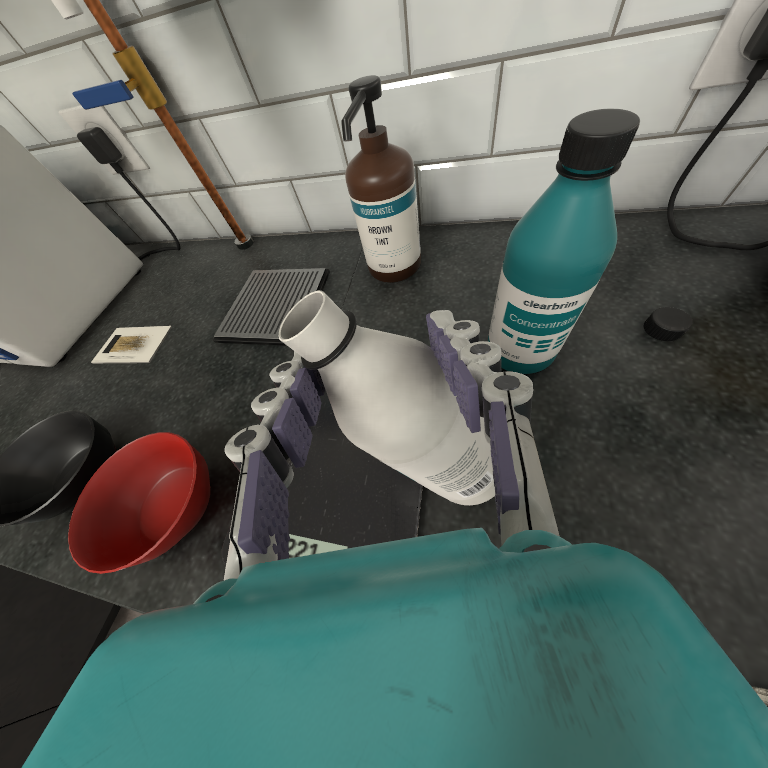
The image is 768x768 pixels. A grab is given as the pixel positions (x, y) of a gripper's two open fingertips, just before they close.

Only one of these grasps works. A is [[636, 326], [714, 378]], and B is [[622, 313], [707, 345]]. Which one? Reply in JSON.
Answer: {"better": "B", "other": "slips"}

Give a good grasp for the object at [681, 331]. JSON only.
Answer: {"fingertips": [[635, 314], [694, 341]]}

